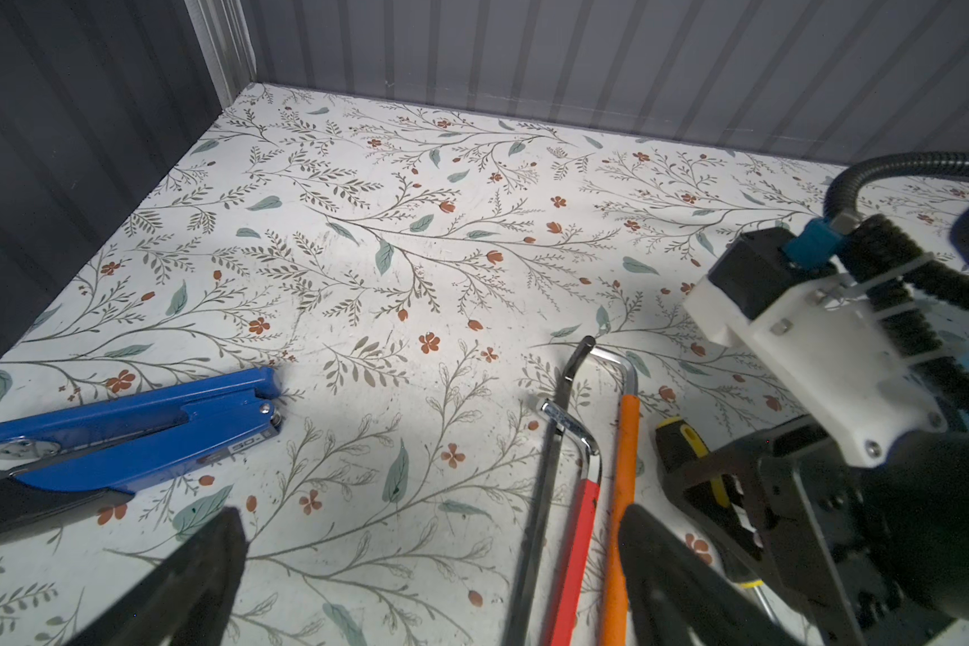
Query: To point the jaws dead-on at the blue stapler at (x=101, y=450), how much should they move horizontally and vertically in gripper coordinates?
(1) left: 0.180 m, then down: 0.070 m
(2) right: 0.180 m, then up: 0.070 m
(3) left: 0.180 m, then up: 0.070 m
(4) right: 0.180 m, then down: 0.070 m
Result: (1)
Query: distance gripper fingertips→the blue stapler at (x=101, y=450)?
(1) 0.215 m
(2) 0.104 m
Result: (1)
